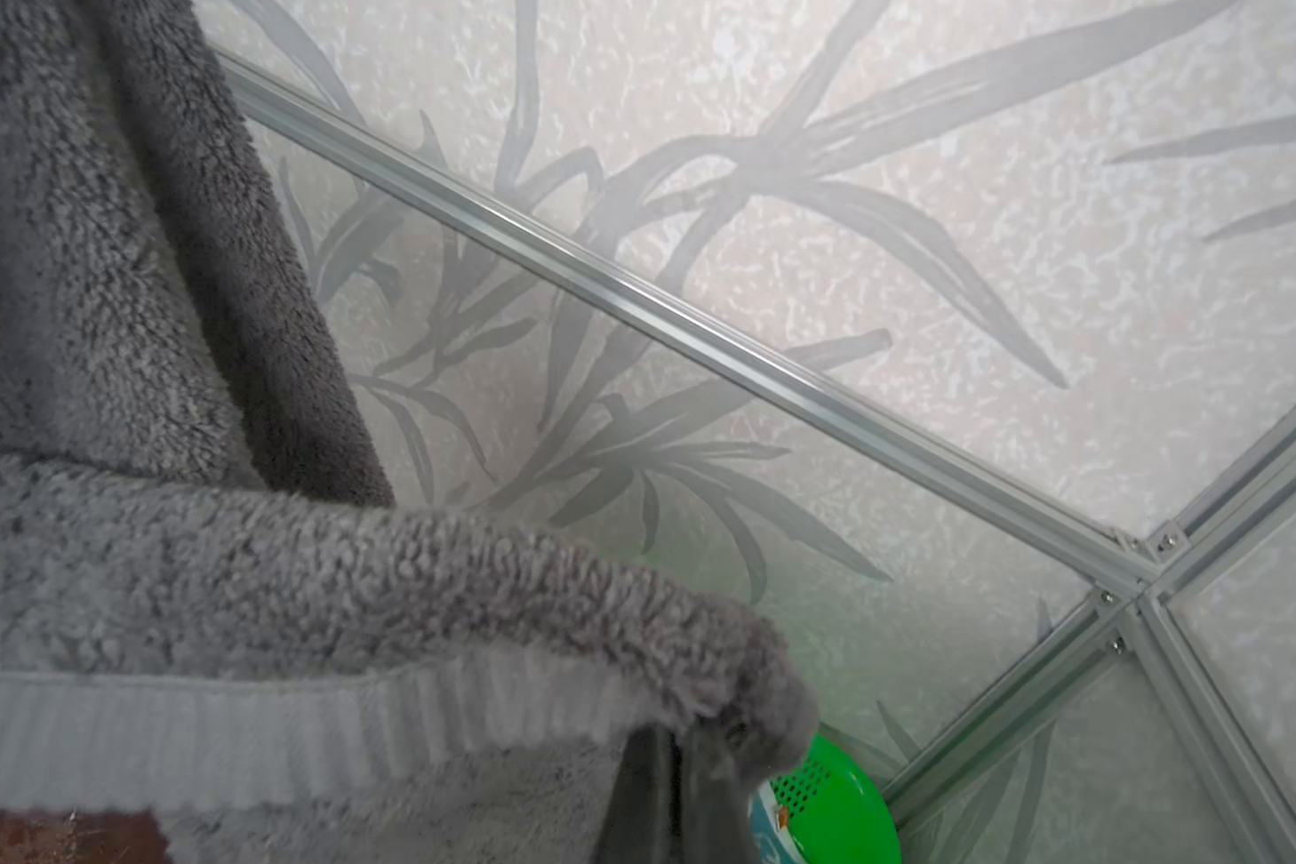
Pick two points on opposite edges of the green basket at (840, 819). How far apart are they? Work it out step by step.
True size ~ 9.6 cm
Edges: (795, 841), (891, 818)
Size in pixels = sqrt((891 - 795)**2 + (841 - 818)**2) = 99 px
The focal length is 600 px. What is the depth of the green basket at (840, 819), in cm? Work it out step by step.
Distance from the camera = focal length * true size / size in pixels = 600 * 9.6 / 99 = 58.2 cm
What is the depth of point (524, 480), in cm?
64.4
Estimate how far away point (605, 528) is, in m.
0.642
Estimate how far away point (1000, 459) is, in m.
0.497
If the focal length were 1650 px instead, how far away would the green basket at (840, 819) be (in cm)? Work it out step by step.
Distance from the camera = focal length * true size / size in pixels = 1650 * 9.6 / 99 = 160.0 cm
